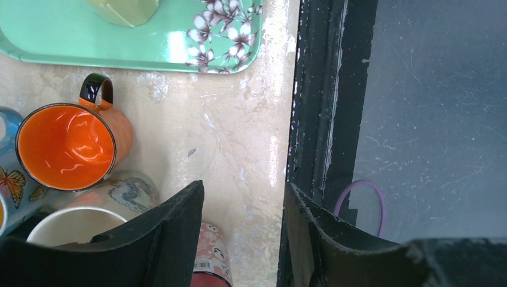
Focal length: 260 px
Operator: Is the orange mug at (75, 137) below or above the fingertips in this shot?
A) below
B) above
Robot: B)
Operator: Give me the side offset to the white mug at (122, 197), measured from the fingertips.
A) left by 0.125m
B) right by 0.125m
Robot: A)
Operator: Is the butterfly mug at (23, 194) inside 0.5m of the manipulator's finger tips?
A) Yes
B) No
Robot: A)
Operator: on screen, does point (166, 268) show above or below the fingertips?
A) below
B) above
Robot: A)
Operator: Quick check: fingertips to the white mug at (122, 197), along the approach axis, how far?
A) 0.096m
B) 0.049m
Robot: B)
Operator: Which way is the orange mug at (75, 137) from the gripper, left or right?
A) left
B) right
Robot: A)
